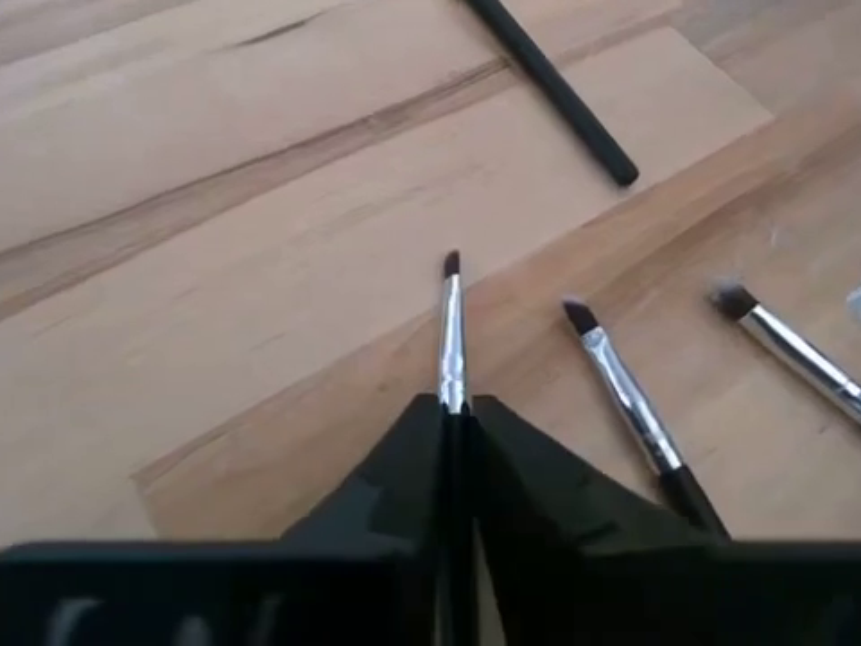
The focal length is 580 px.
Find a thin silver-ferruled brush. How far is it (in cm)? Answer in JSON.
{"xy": [452, 332], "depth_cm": 10.6}
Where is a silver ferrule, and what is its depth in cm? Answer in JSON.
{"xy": [452, 399], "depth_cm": 10.2}
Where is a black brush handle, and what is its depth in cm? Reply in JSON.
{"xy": [556, 90], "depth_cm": 12.5}
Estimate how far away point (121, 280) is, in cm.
10.8
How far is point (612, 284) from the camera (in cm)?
11.1
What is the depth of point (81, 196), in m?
0.115
